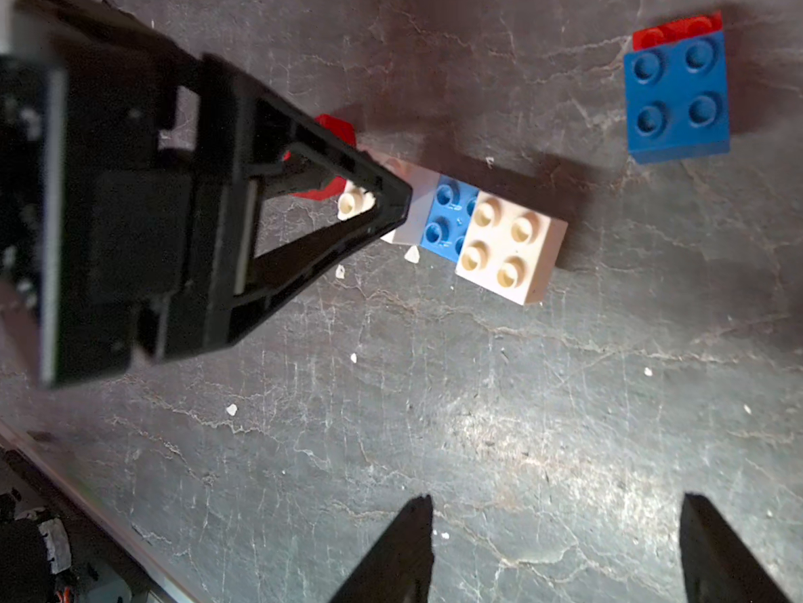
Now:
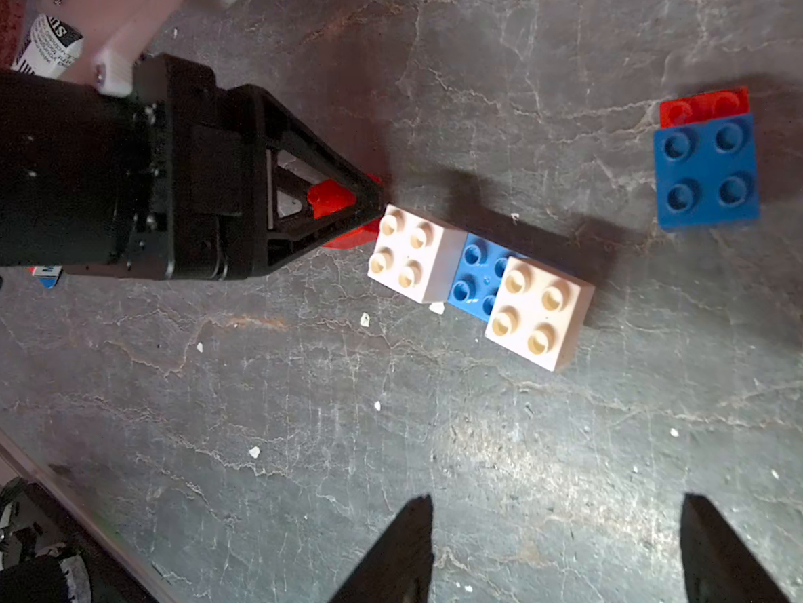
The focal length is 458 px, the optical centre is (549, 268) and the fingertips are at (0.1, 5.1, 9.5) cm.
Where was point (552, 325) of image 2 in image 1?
[522, 259]
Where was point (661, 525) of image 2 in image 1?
[635, 464]
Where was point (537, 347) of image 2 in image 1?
[507, 281]
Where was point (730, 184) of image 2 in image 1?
[699, 104]
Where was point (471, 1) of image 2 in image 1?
out of view
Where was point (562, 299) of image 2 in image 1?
[532, 231]
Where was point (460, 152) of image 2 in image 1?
[434, 96]
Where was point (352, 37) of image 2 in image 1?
out of view
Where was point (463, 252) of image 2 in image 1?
[435, 194]
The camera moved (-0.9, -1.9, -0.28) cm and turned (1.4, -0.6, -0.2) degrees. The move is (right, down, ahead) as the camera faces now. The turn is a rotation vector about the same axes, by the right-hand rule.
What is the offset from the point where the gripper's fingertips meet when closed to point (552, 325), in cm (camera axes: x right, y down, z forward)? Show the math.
In image 1: (522, 259)
Lens distortion: small, but non-square pixels can throw off triangulation
Depth by eye ≈ 16.9 cm
Right of the camera = (x - centre x) * depth / focal length = (552 - 549) * 16.9 / 458 = 0.1 cm
Down from the camera = (y - centre y) * depth / focal length = (325 - 268) * 16.9 / 458 = 2.1 cm
From the fingertips = (right, down, depth) - fingertips = (0.1, 2.1, 16.9) - (0.1, 5.1, 9.5) = (0.0, -3.0, 7.4) cm
Would the fingertips close on that exact spot? no
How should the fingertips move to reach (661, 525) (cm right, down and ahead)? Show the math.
In image 1: (635, 464)
Lens distortion: small, but non-square pixels can throw off triangulation
Depth by eye ≈ 18.9 cm
Right of the camera ≈ 4.6 cm
Down from the camera ≈ 9.9 cm
From the fingertips = (right, down, depth) - fingertips = (4.6, 9.9, 18.9) - (0.1, 5.1, 9.5) = (4.5, 4.8, 9.4) cm
Would the fingertips close on that exact spot? no
